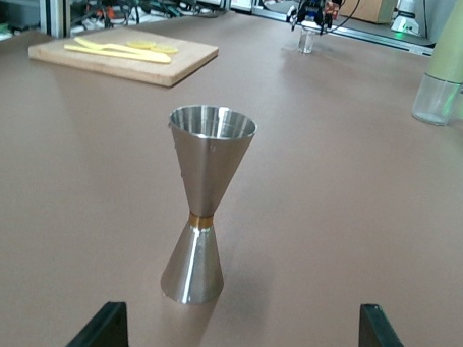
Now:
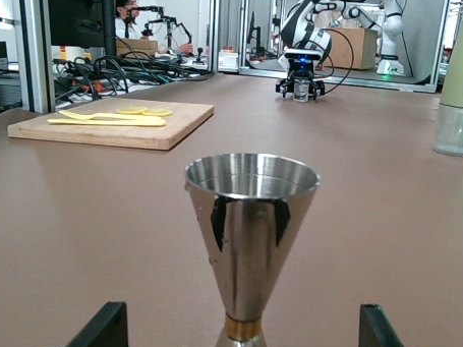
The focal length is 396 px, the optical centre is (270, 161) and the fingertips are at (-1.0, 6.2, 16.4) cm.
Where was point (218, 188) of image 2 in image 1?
[191, 129]
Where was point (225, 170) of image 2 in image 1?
[197, 117]
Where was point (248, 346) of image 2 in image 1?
[202, 233]
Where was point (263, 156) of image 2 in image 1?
[223, 109]
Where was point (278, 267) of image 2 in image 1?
[225, 185]
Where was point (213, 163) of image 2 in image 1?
[189, 111]
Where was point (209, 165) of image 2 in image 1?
[186, 112]
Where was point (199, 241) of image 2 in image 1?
[177, 163]
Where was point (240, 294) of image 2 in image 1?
[199, 199]
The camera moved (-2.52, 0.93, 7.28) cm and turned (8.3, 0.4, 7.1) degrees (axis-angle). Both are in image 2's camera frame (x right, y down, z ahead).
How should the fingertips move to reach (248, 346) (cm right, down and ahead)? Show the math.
In image 1: (202, 233)
Lens distortion: small
Corrected for the turn = (202, 233) rotated by (-8.3, -0.4, -7.1) degrees = (210, 303)
Shift in y = 303 - 346 = -43 px
Pixels from centre = 303 - 161 = 142 px
Depth = (focal length * move down - pixels from centre * move ahead) / shift = (396 * 0.93 - 142 * 7.28) / (-43) = (368.28 - 1033.76) / (-43) = -665.48 / (-43) = 15.5 cm
Right of the camera = (x - centre x) * depth / focal length = (248 - 270) * 15.5 / 396 = -0.9 cm
Down from the camera = (y - centre y) * depth / focal length = (346 - 161) * 15.5 / 396 = 7.2 cm
From the fingertips = (right, down, depth) - fingertips = (-0.9, 7.2, 15.5) - (-1.0, 6.2, 16.4) = (0.1, 1.0, -0.9) cm
Would the fingertips close on that exact spot? yes
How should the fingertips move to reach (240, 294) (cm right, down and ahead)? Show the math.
In image 1: (199, 199)
Lens distortion: small
Corrected for the turn = (199, 199) rotated by (-8.3, -0.4, -7.1) degrees = (203, 267)
Shift in x = 203 - 240 = -37 px
Pixels from centre = 203 - 270 = -67 px
Depth = (focal length * move right - pixels from centre * move ahead) / shift = (396 * (-2.52) - (-67) * 7.28) / (-37) = (-997.92 - (-487.76)) / (-37) = -510.16 / (-37) = 13.8 cm
Right of the camera = (x - centre x) * depth / focal length = (240 - 270) * 13.8 / 396 = -1.0 cm
Down from the camera = (y - centre y) * depth / focal length = (294 - 161) * 13.8 / 396 = 4.6 cm
From the fingertips = (right, down, depth) - fingertips = (-1.0, 4.6, 13.8) - (-1.0, 6.2, 16.4) = (0.0, -1.6, -2.6) cm
Would the fingertips close on that exact spot? maybe
